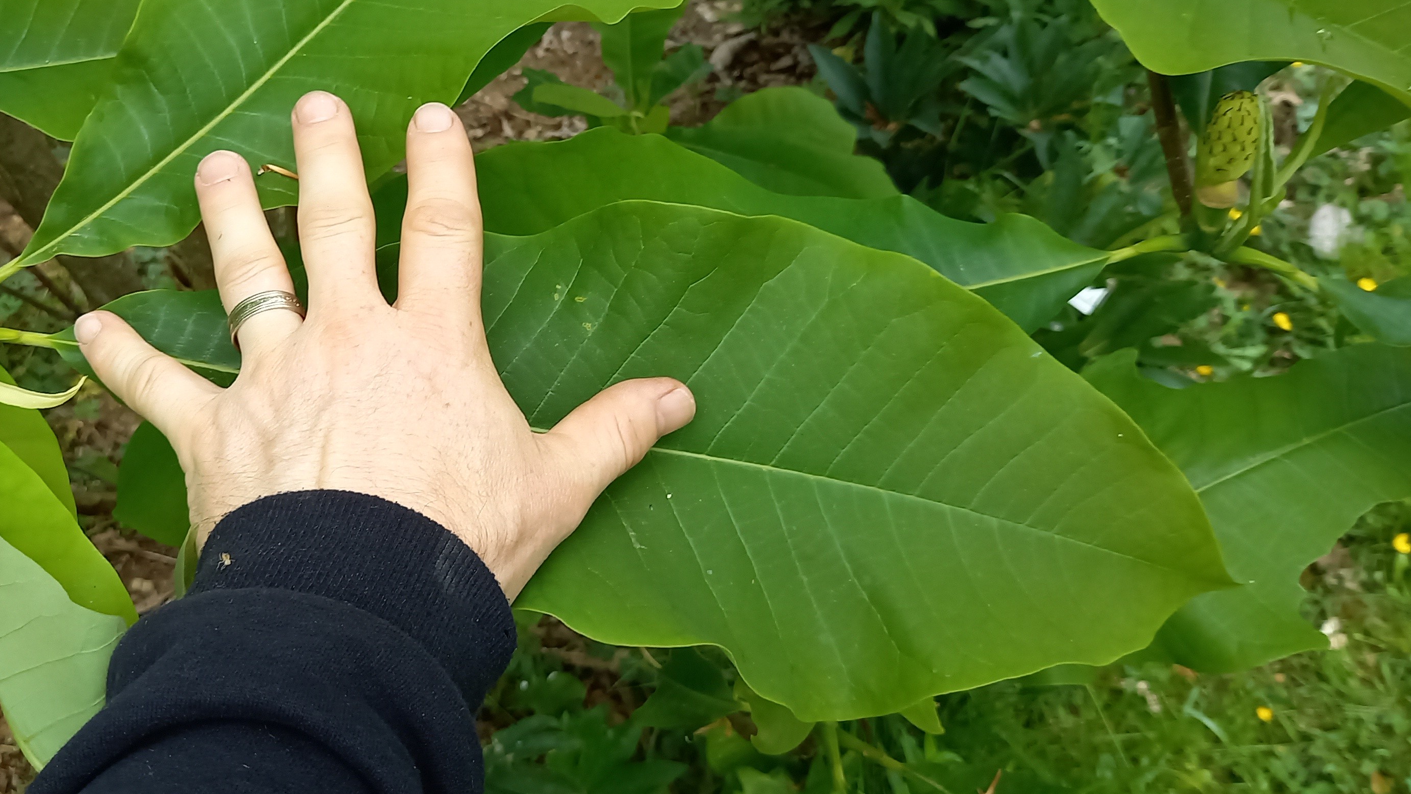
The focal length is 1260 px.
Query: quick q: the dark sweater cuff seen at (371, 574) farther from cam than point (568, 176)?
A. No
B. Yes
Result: A
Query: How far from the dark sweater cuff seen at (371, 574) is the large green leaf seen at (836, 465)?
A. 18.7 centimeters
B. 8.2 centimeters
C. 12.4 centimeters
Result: A
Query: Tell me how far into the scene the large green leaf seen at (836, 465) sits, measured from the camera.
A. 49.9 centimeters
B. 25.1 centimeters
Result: A
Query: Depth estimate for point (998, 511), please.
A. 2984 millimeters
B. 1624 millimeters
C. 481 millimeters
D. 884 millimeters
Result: C
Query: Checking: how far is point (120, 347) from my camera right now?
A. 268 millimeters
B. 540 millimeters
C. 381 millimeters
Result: B
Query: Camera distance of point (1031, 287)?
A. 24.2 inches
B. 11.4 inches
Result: A
